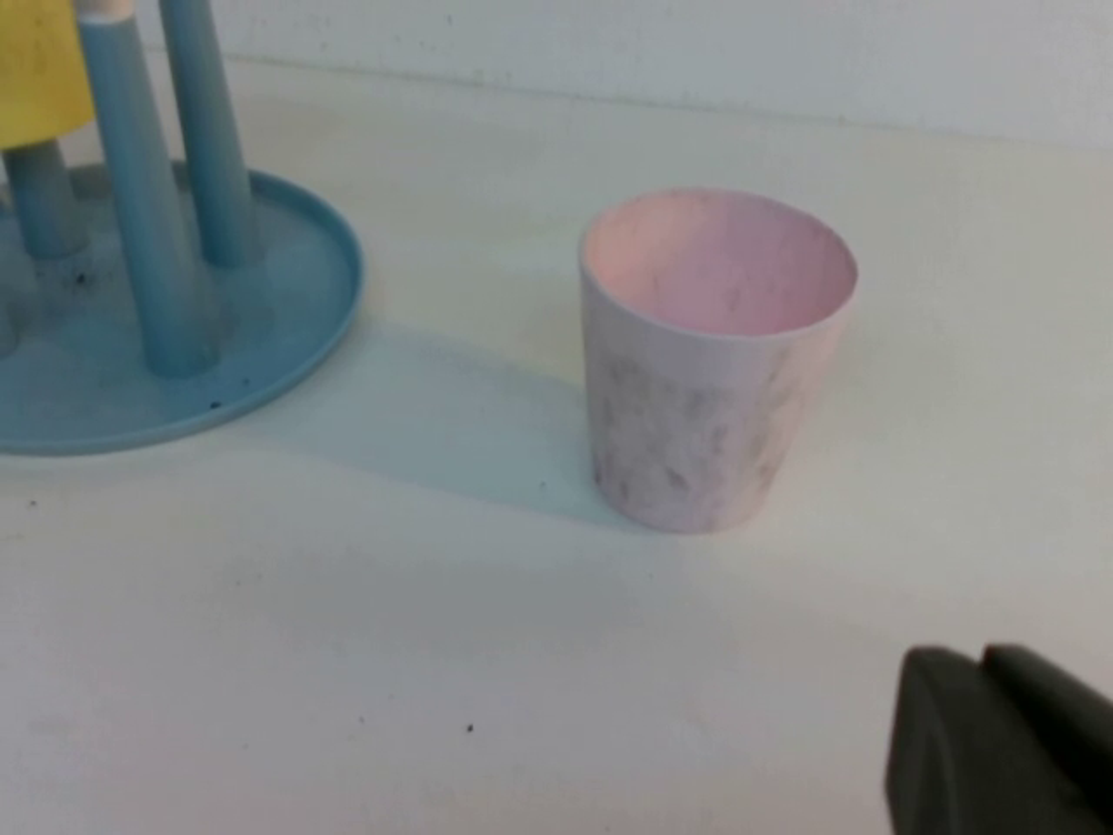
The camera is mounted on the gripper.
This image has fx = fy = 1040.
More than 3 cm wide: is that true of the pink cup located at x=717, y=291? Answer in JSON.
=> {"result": true}
